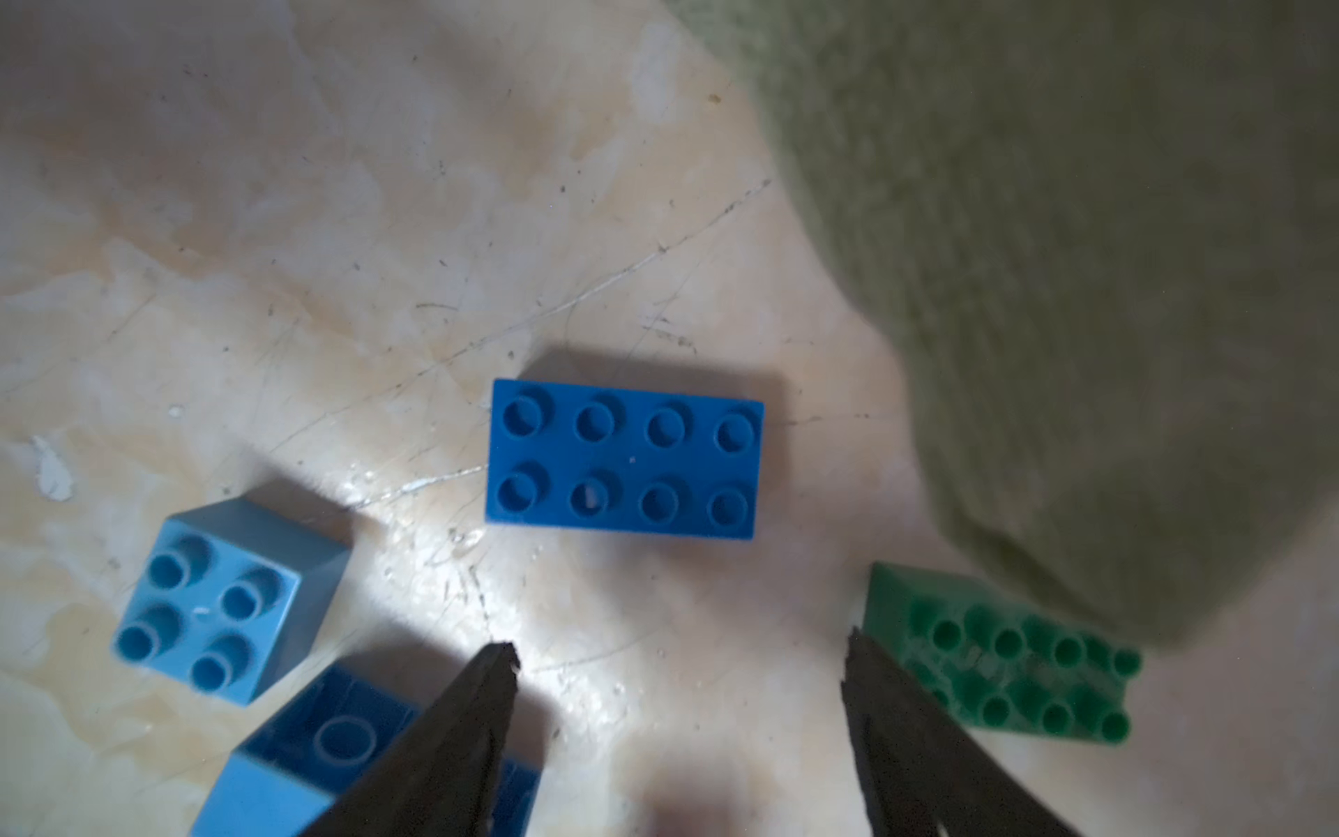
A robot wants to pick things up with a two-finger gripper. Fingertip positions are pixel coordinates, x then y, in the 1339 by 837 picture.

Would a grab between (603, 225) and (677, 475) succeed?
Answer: No

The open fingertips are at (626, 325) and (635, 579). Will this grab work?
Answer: Yes

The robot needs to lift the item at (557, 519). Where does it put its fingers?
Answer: [[618, 562], [635, 344]]

